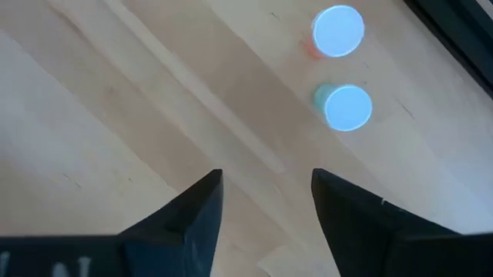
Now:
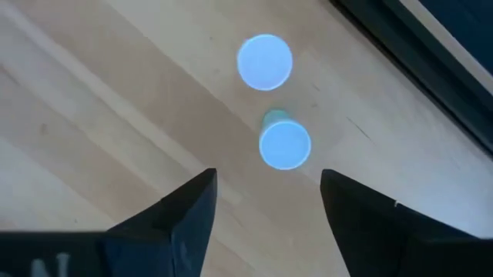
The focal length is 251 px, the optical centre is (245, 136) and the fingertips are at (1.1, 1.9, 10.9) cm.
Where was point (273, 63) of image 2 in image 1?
[347, 31]
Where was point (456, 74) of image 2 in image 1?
out of view
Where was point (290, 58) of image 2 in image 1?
[362, 29]
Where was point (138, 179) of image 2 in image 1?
[192, 146]
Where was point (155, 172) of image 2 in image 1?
[208, 139]
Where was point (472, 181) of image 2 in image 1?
out of view
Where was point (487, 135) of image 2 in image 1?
out of view
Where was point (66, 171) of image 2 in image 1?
[128, 133]
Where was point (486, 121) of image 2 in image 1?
out of view
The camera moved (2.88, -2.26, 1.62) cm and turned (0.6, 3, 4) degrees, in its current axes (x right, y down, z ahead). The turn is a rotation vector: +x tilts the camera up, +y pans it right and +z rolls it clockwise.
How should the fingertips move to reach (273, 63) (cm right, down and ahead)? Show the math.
Match in image 1: (347, 31)
Lens distortion: small
Corrected for the turn = (347, 31) rotated by (-0.6, -3, -4) degrees = (324, 30)
Parallax in x = 324 - 273 = 51 px
Pixels from centre = 324 - 245 = 79 px
Depth = (focal length * move right - pixels from centre * move ahead) / parallax = (251 * 2.88 - 79 * 1.62) / 51 = (722.88 - 127.98) / 51 = 594.9 / 51 = 11.7 cm
Right of the camera = (x - centre x) * depth / focal length = (273 - 245) * 11.7 / 251 = 1.3 cm
Down from the camera = (y - centre y) * depth / focal length = (63 - 136) * 11.7 / 251 = -3.4 cm
From the fingertips = (right, down, depth) - fingertips = (1.3, -3.4, 11.7) - (1.1, 1.9, 10.9) = (0.2, -5.3, 0.8) cm
Would the fingertips close on that exact spot? no
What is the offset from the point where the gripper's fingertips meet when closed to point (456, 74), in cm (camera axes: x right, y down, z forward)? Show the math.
Match in image 1: out of view, so can't triangulate
Estimated depth ~ 14.7 cm
Right of the camera ~ 12.5 cm
Down from the camera ~ -3.7 cm
From the fingertips = (right, down, depth) - fingertips = (12.5, -3.7, 14.7) - (1.1, 1.9, 10.9) = (11.4, -5.6, 3.8) cm
Would the fingertips close on that exact spot? no
